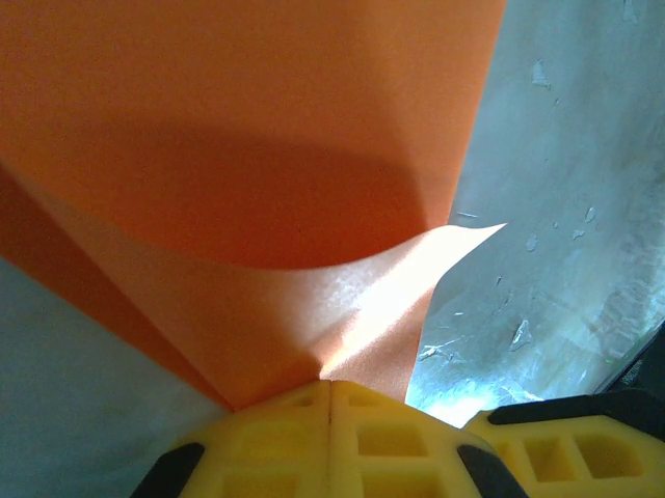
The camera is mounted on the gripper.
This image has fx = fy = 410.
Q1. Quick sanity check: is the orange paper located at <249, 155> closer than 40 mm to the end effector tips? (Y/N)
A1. N

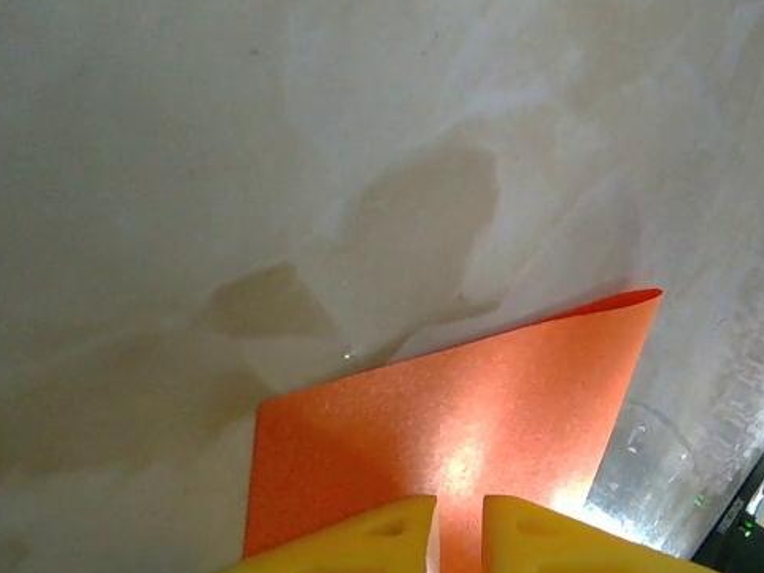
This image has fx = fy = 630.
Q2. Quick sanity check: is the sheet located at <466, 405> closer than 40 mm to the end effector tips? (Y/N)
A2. Y

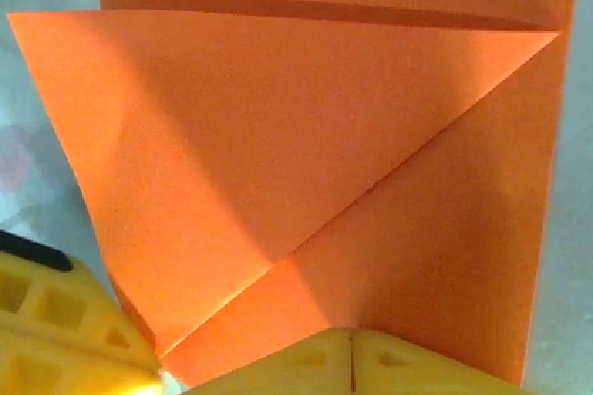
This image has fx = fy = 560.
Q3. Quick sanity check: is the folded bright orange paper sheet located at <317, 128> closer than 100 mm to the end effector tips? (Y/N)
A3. Y

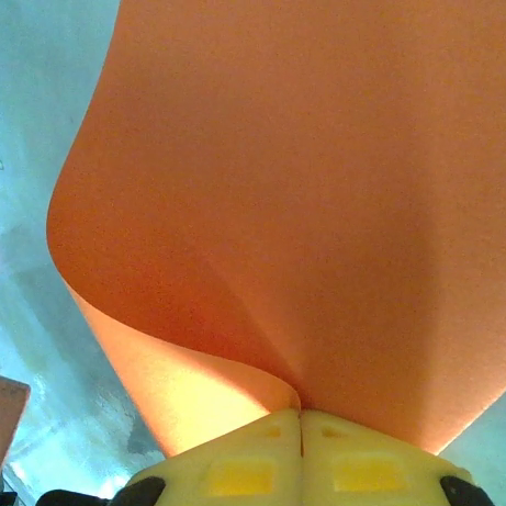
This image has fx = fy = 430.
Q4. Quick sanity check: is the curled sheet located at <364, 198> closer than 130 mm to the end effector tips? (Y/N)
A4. Y

